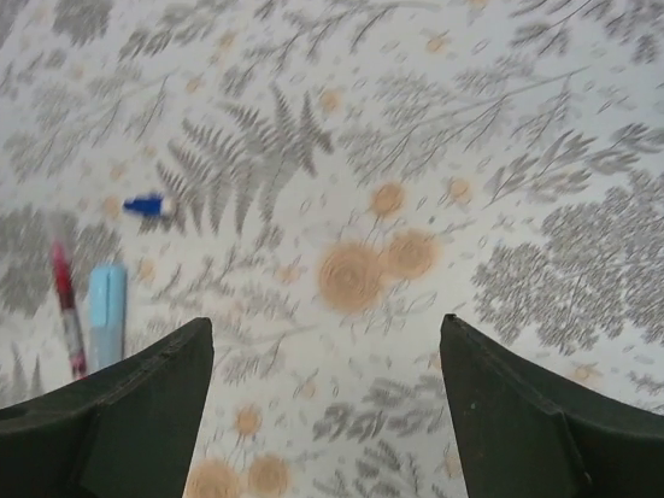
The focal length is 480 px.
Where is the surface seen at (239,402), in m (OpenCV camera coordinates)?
(-0.062, 0.103, 0.314)

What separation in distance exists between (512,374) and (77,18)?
17.39 inches

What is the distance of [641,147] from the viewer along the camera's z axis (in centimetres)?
27.3

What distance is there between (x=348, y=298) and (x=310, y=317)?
0.03 m

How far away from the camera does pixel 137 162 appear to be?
1.180 feet

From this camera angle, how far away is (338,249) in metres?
0.31

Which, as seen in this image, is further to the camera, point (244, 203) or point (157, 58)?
point (157, 58)

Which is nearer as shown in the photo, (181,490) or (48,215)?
(181,490)

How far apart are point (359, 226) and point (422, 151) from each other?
0.06m

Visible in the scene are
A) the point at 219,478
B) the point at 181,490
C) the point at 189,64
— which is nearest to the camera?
the point at 181,490

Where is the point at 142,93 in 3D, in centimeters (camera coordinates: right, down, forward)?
(-14.5, -11.9, 36.7)

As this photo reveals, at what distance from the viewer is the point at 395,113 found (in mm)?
313

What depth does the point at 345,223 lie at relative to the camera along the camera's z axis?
1.023 ft

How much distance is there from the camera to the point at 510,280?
0.28m

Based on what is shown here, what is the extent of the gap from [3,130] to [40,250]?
0.11 meters

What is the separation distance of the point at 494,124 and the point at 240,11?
203mm

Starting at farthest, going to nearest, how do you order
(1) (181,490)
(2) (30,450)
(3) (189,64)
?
(3) (189,64) > (1) (181,490) > (2) (30,450)

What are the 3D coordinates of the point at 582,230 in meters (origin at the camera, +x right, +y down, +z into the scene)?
(0.146, -0.010, 0.275)

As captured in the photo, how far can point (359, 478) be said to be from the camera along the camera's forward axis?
0.29 metres

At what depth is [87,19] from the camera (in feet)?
1.28

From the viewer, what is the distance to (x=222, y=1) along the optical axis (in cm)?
36.0

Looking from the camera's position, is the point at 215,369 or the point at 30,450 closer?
the point at 30,450

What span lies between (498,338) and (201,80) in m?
0.28
